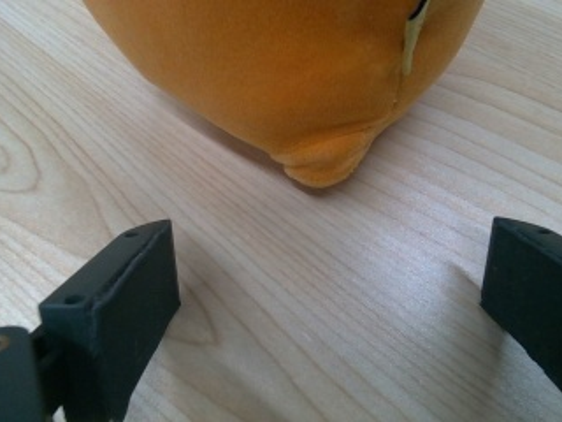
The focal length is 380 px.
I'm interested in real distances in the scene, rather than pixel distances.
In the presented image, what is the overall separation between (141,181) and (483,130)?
116 millimetres

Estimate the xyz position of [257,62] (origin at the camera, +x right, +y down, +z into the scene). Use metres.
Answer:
(-0.005, -0.030, 0.078)

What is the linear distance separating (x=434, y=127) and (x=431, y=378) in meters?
0.081

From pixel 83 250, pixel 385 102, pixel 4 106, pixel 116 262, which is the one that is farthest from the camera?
pixel 4 106

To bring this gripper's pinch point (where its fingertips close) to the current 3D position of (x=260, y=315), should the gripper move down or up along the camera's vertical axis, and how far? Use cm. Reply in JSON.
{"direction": "down", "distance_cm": 2.1}

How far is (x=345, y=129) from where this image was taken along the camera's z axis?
0.094 meters

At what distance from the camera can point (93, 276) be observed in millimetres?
64

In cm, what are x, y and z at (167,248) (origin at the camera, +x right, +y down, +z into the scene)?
(-2.4, 0.8, 8.2)

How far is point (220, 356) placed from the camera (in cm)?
9.8

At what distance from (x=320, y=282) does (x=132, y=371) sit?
0.177 feet

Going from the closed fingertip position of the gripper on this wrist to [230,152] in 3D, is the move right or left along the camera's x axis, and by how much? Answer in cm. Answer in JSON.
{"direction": "left", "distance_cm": 3.0}

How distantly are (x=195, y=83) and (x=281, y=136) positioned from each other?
24mm

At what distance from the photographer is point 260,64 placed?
79 millimetres

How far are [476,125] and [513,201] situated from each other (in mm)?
31

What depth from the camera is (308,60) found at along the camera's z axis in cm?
7.6

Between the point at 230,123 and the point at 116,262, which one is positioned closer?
the point at 116,262

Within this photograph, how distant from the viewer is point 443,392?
0.091m

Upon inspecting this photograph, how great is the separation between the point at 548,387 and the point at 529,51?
124 mm

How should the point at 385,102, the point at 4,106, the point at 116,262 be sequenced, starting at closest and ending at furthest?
the point at 116,262 → the point at 385,102 → the point at 4,106

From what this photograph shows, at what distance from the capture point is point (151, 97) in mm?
141

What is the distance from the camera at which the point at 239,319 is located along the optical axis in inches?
4.00

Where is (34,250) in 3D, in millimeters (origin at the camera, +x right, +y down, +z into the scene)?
(-72, 12, 113)

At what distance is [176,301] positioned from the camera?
10.1 centimetres

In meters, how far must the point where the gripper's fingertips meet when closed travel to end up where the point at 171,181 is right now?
0.052

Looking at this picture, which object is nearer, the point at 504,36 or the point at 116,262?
the point at 116,262

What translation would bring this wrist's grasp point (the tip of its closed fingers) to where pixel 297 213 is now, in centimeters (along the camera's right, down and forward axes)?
(-0.8, -0.6, 0.4)

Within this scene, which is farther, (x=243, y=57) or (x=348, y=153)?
(x=348, y=153)
